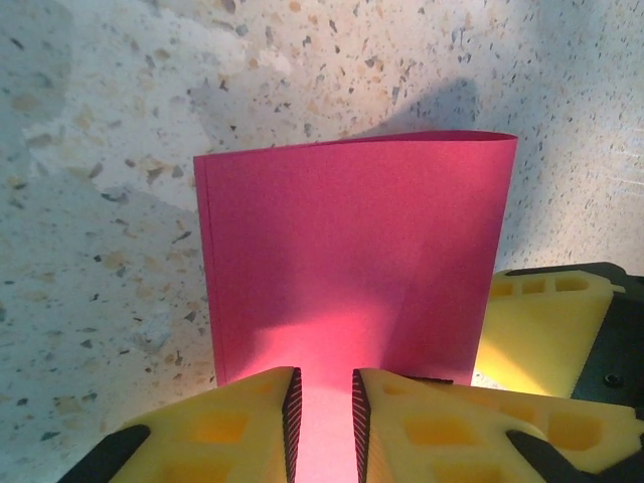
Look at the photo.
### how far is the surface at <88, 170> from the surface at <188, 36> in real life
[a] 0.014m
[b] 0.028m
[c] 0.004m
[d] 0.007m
b

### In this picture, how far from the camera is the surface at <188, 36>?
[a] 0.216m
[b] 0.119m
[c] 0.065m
c

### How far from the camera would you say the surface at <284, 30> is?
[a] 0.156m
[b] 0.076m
b

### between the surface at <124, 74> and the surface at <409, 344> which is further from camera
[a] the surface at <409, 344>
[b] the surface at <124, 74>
a

